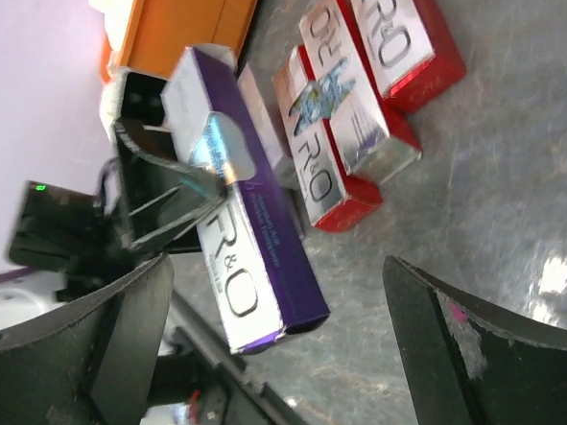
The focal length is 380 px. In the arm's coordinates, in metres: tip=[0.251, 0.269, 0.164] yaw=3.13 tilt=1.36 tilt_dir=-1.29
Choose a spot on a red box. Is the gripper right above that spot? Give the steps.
Red box: pixel (412, 49)
Spot straight below the gripper: (473, 292)
Gap right in the picture ≈ 0.012 m (as if seen from straight overhead; perspective puts the point's pixel left of the landing spot)
Gap up in the picture ≈ 0.155 m
Picture right, in the arm's axes = (cos(yaw), sin(yaw)) = (cos(3.13), sin(3.13)) = (-1.000, 0.012)
Picture up, in the arm's axes = (-sin(yaw), cos(yaw)) = (-0.012, -1.000)
Move = gap right · picture right + gap up · picture up = 0.012 · (-1.000, 0.012) + 0.155 · (-0.012, -1.000) = (-0.014, -0.155) m
New position = tip + move = (0.251, 0.269) + (-0.014, -0.155) = (0.237, 0.114) m
Distance to move = √((-0.014)² + (-0.155)²) = 0.156 m
Lined up (within 0.02 m)? 0.156 ≥ 0.02, so no
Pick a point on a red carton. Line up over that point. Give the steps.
Red carton: pixel (377, 144)
Spot straight below the gripper: (473, 292)
Gap right in the picture ≈ -0.026 m
Gap up in the picture ≈ 0.103 m
Picture right, in the arm's axes = (cos(yaw), sin(yaw)) = (cos(3.13), sin(3.13)) = (-1.000, 0.012)
Picture up, in the arm's axes = (-sin(yaw), cos(yaw)) = (-0.012, -1.000)
Move = gap right · picture right + gap up · picture up = -0.026 · (-1.000, 0.012) + 0.103 · (-0.012, -1.000) = (0.025, -0.103) m
New position = tip + move = (0.251, 0.269) + (0.025, -0.103) = (0.276, 0.166) m
Distance to move = √(0.025² + (-0.103)²) = 0.106 m
Lined up before the move (within 0.02 m)? 0.106 ≥ 0.02, so no
